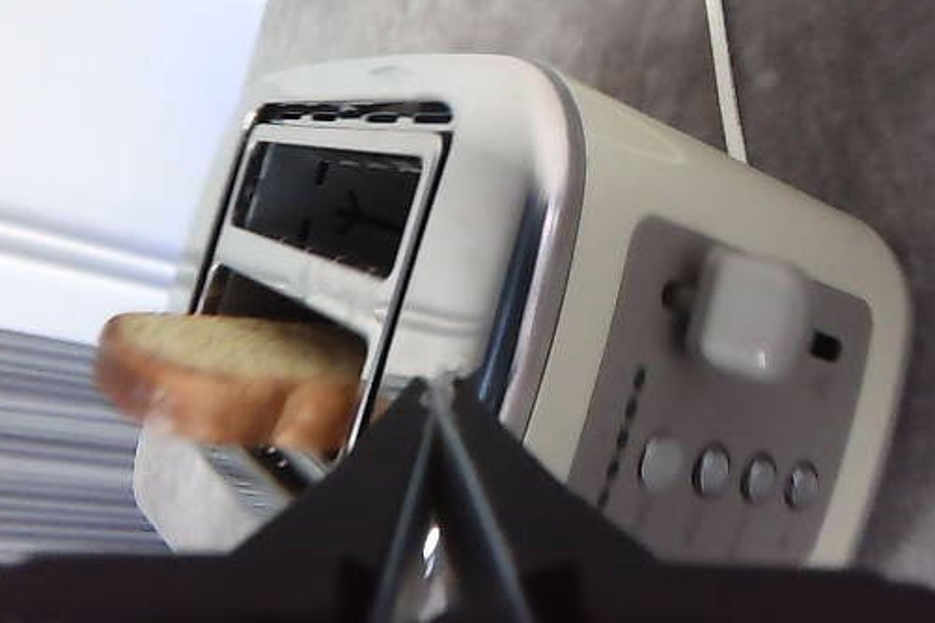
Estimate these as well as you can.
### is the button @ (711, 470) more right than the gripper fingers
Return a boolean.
True

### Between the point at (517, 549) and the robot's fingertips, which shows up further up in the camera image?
The robot's fingertips

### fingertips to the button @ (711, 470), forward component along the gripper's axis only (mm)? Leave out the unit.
74

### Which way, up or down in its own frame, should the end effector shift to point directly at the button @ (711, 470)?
down

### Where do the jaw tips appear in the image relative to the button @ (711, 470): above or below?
Above

